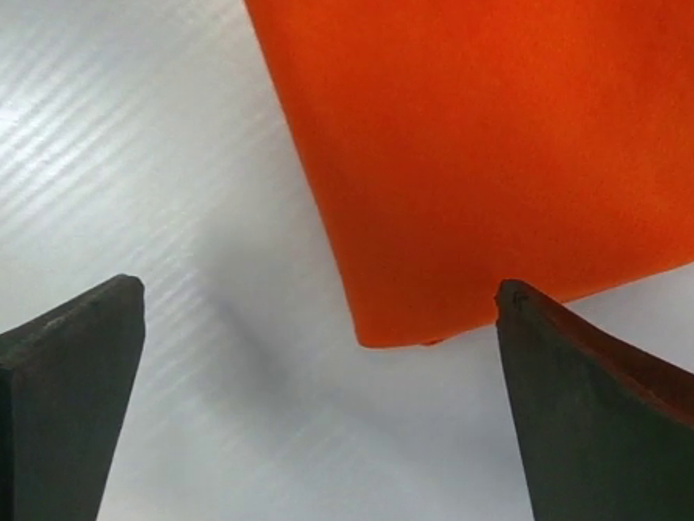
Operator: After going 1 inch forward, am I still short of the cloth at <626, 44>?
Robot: Yes
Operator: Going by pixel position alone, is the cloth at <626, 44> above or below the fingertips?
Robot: Above
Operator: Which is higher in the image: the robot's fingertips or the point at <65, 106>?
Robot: The point at <65, 106>
